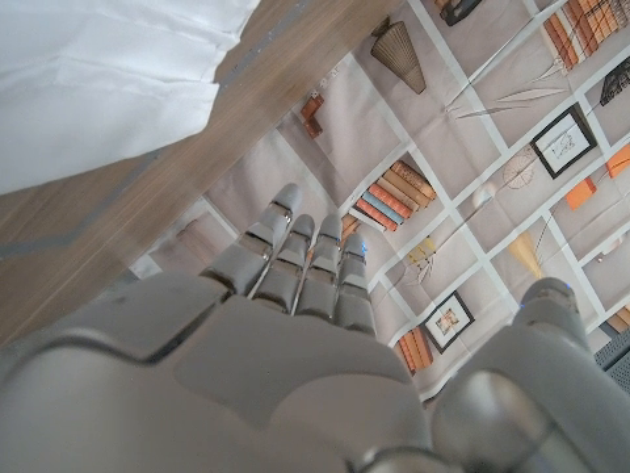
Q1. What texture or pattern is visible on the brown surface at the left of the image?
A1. A wood-grain pattern

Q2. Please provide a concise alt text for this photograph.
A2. A grey robotic hand extends in front of a backdrop printed with shelves of decorative items.

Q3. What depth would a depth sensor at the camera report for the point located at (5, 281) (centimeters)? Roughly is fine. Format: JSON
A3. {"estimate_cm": 29}

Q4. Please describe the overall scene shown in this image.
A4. A grey mechanical hand with segmented fingers occupies the lower part of the view. Behind it is a wrinkled backdrop printed with shelves holding books, framed pictures and ornaments. A white, fabric-like item and a brown wood-look surface appear at the upper left.

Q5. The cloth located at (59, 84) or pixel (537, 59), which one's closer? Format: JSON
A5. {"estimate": "cloth located at (59, 84)"}

